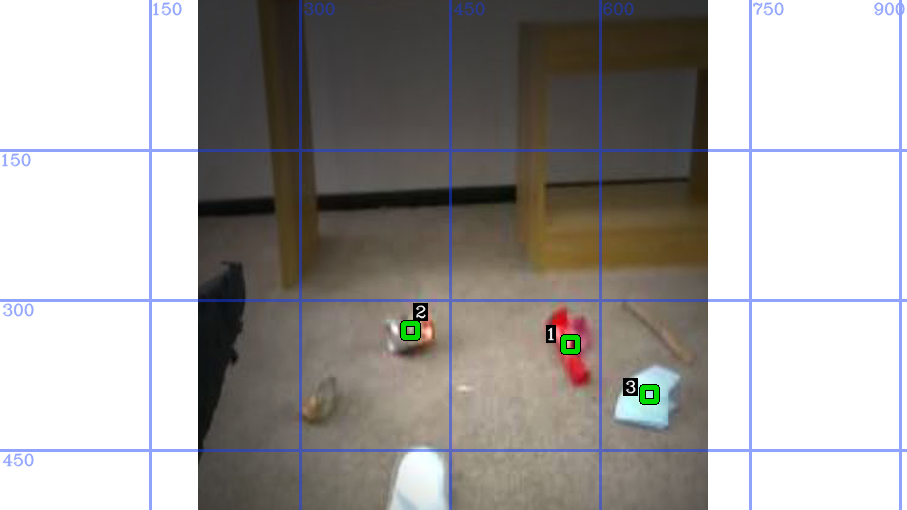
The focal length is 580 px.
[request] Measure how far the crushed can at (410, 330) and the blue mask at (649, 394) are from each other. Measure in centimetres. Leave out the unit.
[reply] 47.7
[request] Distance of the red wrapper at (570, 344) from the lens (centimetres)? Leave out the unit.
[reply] 115.7
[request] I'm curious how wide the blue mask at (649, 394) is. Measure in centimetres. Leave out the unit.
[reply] 9.0
